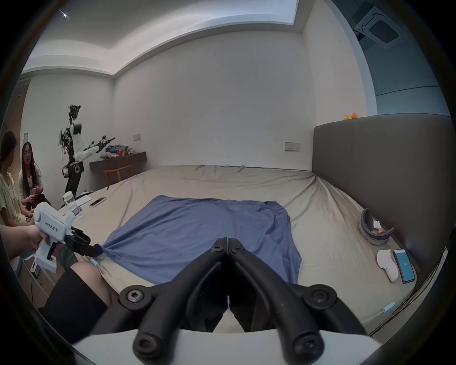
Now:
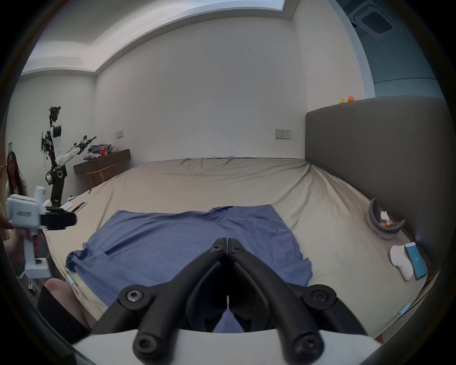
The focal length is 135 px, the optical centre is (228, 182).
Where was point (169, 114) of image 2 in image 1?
[186, 122]
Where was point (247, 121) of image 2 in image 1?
[259, 133]
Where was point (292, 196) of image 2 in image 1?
[294, 204]
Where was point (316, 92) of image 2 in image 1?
[324, 107]
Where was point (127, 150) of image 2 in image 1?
[144, 153]
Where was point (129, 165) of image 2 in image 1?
[145, 167]
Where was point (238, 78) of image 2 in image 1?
[251, 92]
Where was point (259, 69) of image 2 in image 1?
[272, 84]
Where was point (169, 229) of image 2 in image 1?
[189, 224]
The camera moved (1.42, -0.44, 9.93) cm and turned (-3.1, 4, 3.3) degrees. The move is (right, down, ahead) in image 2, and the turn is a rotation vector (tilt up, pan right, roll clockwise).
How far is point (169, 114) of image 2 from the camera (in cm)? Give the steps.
Same point in image 1: (186, 122)
Lens distortion: too large to triangulate
Depth ~ 133.5 cm
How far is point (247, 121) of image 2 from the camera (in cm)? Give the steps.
Same point in image 1: (259, 133)
Lens distortion: too large to triangulate
Depth ~ 127.2 cm
